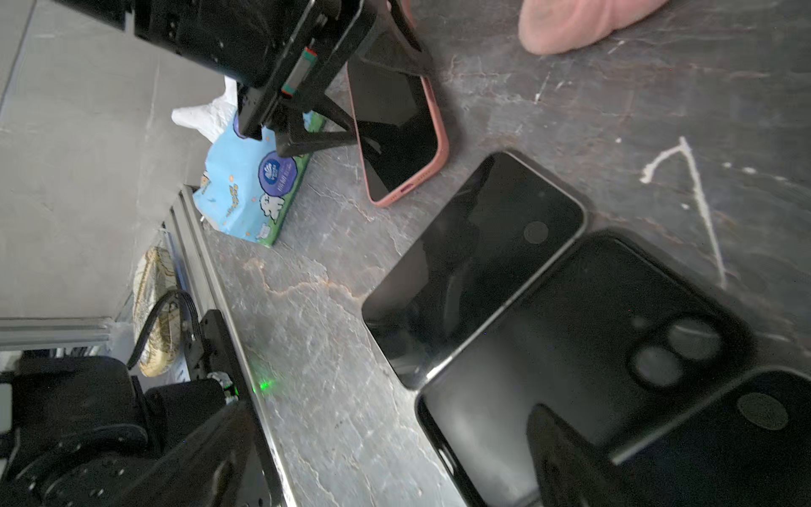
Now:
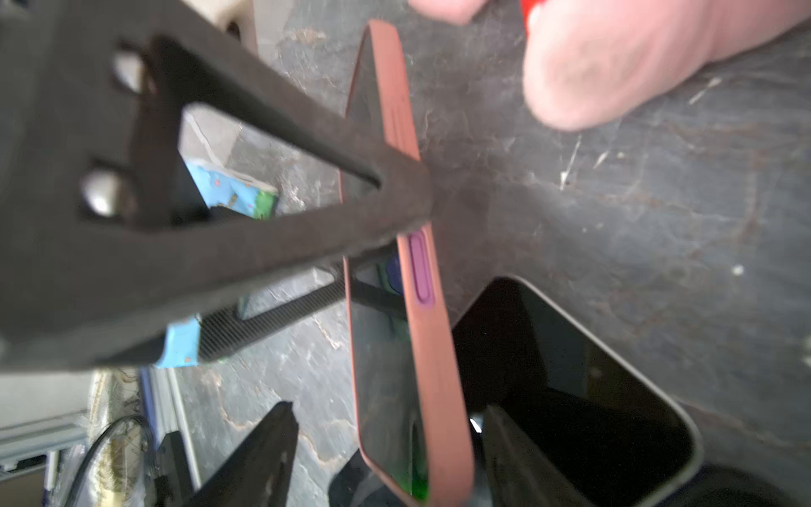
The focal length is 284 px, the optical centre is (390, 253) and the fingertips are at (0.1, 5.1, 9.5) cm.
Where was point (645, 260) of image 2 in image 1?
[575, 140]
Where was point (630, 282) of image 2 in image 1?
[566, 152]
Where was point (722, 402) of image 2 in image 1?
[602, 206]
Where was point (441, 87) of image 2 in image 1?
[465, 40]
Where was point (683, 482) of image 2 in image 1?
[577, 236]
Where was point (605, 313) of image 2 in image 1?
[551, 171]
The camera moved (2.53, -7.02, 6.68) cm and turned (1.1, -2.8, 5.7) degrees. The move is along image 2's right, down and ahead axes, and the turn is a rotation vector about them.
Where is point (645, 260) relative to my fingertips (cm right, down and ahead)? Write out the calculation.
Match in image 1: (575, 140)
Lens distortion: small, but non-square pixels can throw off triangulation
Estimated depth ≈ 9.1 cm
Right of the camera = (x - centre x) · depth / focal length = (645 - 390) · 9.1 / 284 = 8.2 cm
Down from the camera = (y - centre y) · depth / focal length = (260 - 253) · 9.1 / 284 = 0.2 cm
From the fingertips = (right, down, depth) - fingertips = (8.2, 0.2, 9.1) - (0.1, 5.1, 9.5) = (8.1, -4.9, -0.4) cm
Would the fingertips close on that exact spot? no
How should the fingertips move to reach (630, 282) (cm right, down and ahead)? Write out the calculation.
Match in image 1: (566, 152)
Lens distortion: small, but non-square pixels can throw off triangulation
Estimated depth ≈ 9.3 cm
Right of the camera = (x - centre x) · depth / focal length = (630 - 390) · 9.3 / 284 = 7.9 cm
Down from the camera = (y - centre y) · depth / focal length = (282 - 253) · 9.3 / 284 = 0.9 cm
From the fingertips = (right, down, depth) - fingertips = (7.9, 0.9, 9.3) - (0.1, 5.1, 9.5) = (7.8, -4.2, -0.2) cm
Would the fingertips close on that exact spot? no
